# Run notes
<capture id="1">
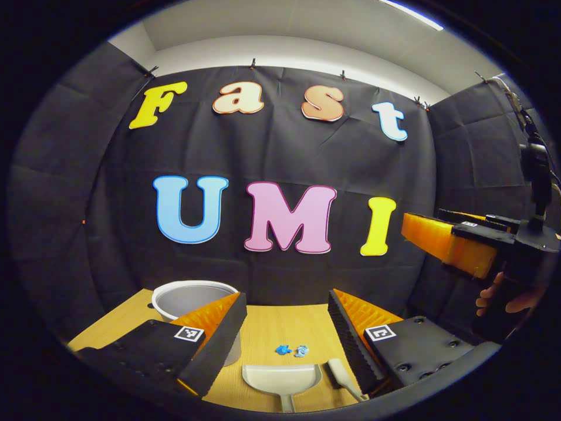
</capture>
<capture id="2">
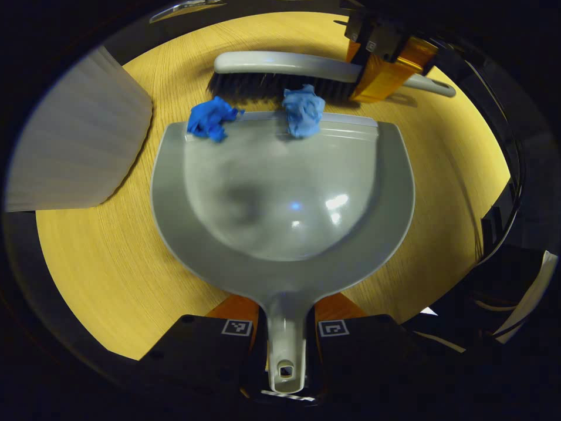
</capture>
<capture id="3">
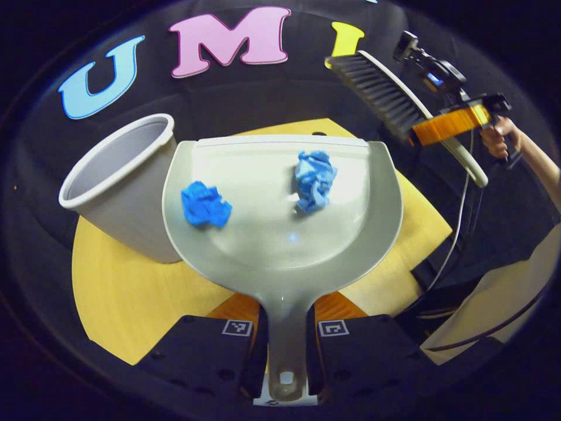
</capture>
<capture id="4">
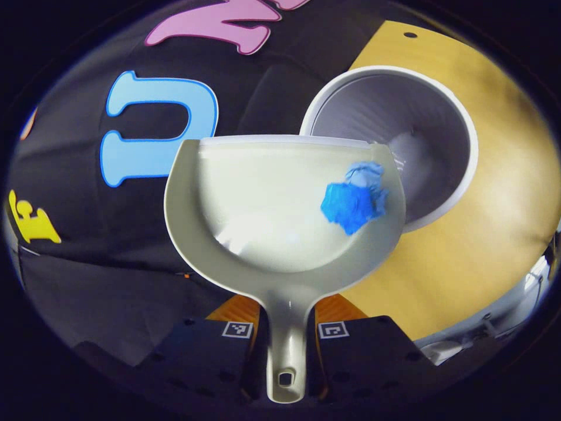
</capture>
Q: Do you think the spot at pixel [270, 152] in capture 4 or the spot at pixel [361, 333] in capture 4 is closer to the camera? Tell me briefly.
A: I'd say the spot at pixel [361, 333] in capture 4.
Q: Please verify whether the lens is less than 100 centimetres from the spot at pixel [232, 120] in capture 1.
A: yes
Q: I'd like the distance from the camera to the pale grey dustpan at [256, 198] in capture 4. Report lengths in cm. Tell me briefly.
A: That's 14.3 centimetres.
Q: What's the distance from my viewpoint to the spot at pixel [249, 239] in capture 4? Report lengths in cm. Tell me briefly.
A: It's about 14.2 centimetres away.
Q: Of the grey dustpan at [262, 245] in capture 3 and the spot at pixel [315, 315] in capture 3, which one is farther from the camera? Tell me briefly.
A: That's the grey dustpan at [262, 245] in capture 3.
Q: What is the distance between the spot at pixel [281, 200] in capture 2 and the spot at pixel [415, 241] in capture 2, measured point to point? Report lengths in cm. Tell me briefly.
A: About 15.3 centimetres apart.
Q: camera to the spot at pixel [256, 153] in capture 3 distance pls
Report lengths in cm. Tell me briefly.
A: Around 15.0 centimetres.
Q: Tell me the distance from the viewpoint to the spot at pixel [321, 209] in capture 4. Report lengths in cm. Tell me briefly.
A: Approximately 14.1 centimetres.
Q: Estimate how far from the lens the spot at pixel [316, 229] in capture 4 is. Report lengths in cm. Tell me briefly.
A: I'd say 14.1 centimetres.
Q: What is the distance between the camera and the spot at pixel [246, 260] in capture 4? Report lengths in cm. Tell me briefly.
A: It's roughly 14.1 centimetres from the lens.
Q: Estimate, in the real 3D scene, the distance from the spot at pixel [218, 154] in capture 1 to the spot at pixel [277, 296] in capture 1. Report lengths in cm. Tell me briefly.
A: Around 69.8 centimetres, point to point.
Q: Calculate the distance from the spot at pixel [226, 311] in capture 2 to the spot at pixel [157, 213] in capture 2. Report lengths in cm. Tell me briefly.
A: Just about 8.8 centimetres.
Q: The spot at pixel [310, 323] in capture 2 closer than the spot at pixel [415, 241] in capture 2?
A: yes
